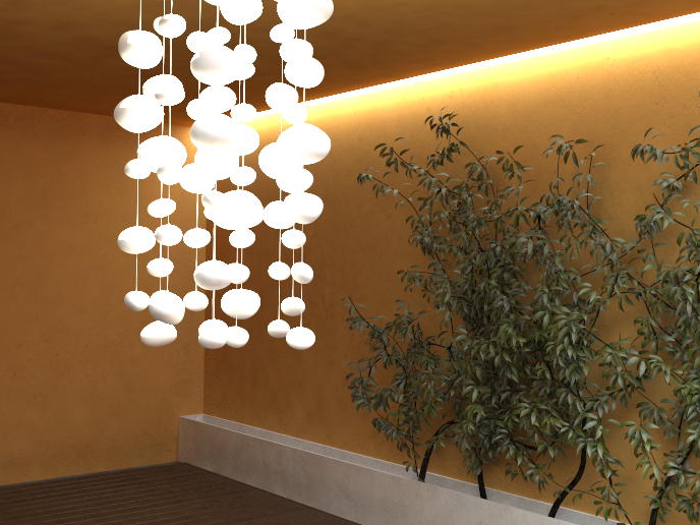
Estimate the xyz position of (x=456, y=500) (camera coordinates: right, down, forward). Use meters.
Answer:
(0.64, 1.43, 5.43)

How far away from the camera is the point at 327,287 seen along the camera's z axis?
682 centimetres

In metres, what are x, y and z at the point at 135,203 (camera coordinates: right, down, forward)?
(-1.85, -0.50, 7.74)

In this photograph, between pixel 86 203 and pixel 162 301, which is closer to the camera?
pixel 162 301

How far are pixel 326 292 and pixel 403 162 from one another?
4.80 feet

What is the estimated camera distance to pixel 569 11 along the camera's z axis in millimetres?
4427

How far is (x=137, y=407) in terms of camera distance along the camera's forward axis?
25.4 ft

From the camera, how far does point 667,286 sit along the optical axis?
4.43m

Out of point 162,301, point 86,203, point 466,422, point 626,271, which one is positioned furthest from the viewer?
point 86,203

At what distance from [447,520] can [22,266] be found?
389 cm

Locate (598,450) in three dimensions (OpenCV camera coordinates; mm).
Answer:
(1245, 940, 4552)

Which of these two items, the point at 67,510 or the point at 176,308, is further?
the point at 67,510

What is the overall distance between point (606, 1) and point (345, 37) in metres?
1.40

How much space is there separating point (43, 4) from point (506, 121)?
2.73m

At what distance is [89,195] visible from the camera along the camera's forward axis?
24.5 feet

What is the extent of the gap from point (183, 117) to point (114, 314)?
178 centimetres

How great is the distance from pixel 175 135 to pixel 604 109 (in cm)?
422

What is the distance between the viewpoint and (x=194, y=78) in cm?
606

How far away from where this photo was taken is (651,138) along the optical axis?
435 cm

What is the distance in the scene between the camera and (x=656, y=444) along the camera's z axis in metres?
4.70

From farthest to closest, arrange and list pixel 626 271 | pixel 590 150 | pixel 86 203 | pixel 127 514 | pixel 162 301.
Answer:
pixel 86 203 → pixel 127 514 → pixel 590 150 → pixel 626 271 → pixel 162 301

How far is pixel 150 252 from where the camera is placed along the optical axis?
7.82m

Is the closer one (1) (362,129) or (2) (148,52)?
(2) (148,52)
